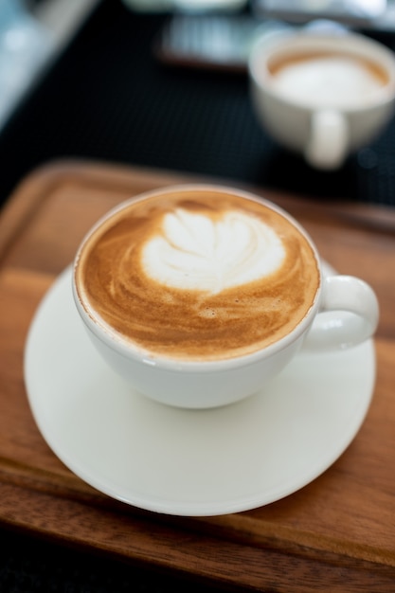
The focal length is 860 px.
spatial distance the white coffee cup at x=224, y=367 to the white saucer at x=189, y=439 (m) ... 0.047
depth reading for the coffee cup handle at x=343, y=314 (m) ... 0.363
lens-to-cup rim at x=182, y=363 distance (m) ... 0.314
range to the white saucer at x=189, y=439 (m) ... 0.347
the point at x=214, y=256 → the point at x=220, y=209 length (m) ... 0.032
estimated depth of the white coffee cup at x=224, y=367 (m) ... 0.315
